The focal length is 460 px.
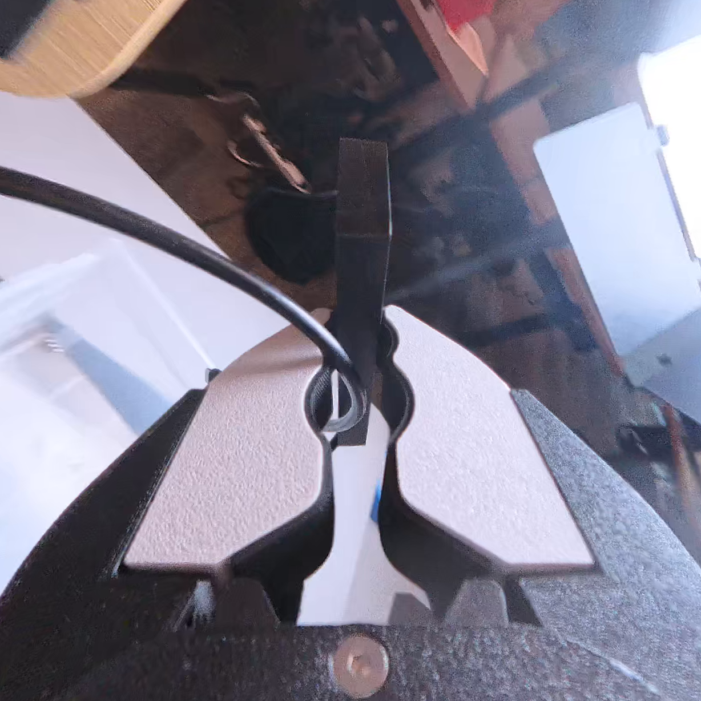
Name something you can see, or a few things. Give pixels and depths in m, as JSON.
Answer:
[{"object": "slim black USB hub", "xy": [363, 221], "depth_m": 0.088}]

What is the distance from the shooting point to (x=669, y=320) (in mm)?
344

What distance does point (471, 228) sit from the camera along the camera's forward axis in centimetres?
194.7

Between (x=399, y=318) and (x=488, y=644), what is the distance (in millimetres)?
78

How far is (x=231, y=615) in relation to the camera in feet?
0.19

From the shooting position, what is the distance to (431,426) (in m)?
0.09

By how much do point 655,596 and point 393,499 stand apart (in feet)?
0.12

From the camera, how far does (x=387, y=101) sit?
64.59 inches

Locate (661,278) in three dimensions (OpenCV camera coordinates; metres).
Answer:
(0.230, -0.053, 0.332)

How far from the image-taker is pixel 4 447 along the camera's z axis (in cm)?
27.0

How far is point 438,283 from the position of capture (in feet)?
1.55

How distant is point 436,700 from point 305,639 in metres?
0.01

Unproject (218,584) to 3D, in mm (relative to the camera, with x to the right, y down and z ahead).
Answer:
(-18, 31, 63)

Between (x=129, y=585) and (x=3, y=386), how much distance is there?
0.909 feet

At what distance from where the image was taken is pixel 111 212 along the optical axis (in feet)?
0.25
